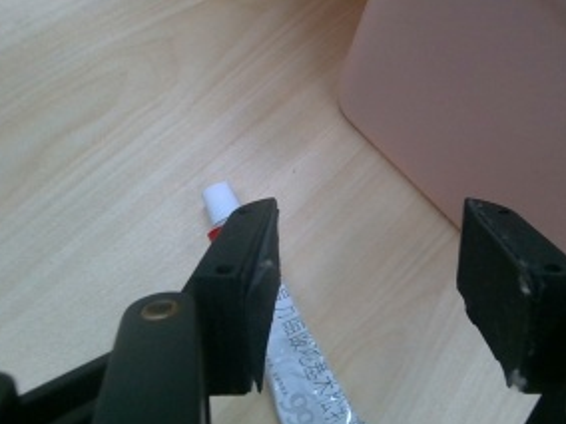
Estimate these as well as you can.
[request] How far is it from the tube at (305, 385) over to the box wall at (545, 116) (m)?
[reply] about 0.131 meters
[request] How far from the point at (280, 182) is the point at (138, 76) (m)?
[reply] about 0.084 meters
[request] So how far is the point at (551, 259) from the point at (52, 391) (m)?
[reply] about 0.081 meters
